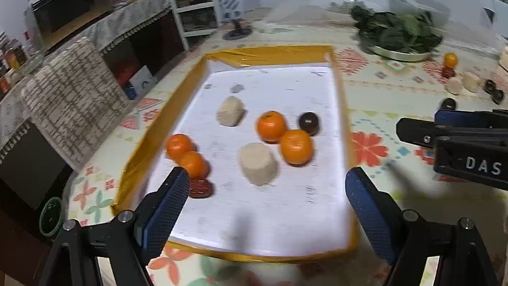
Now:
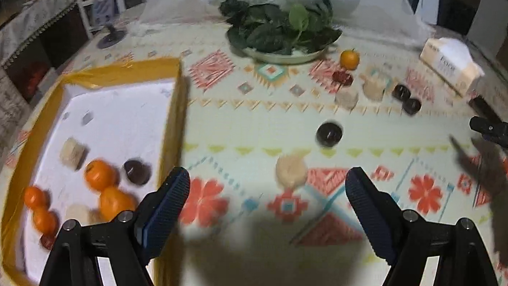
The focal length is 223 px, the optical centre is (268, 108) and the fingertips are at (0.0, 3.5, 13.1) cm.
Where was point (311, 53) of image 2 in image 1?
[423, 53]
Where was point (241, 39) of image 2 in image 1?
[368, 40]
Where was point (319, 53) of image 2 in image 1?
[428, 54]
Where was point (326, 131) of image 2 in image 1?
[446, 105]
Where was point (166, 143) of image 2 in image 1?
[340, 103]
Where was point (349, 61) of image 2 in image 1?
[450, 62]
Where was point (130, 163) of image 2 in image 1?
[307, 116]
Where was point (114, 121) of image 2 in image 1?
[270, 91]
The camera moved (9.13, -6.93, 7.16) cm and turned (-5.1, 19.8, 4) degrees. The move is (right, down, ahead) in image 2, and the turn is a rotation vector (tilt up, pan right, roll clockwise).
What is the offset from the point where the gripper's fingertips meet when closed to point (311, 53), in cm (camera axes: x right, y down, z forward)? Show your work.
In image 1: (423, 53)
Lens distortion: too large to triangulate
Depth by eye ≈ 34.2 cm
Right of the camera ≈ 6.8 cm
Down from the camera ≈ -8.7 cm
Offset = (right, down, depth) − fingertips = (6.8, -8.7, 34.2) − (0.0, 3.5, 13.1) = (6.8, -12.2, 21.1) cm
Between the fingers? no
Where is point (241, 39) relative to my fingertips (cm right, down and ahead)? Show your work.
In image 1: (368, 40)
Lens distortion: too large to triangulate
Depth by eye ≈ 35.1 cm
Right of the camera ≈ -4.4 cm
Down from the camera ≈ -11.3 cm
Offset = (right, down, depth) − fingertips = (-4.4, -11.3, 35.1) − (0.0, 3.5, 13.1) = (-4.4, -14.8, 22.0) cm
Between the fingers? no
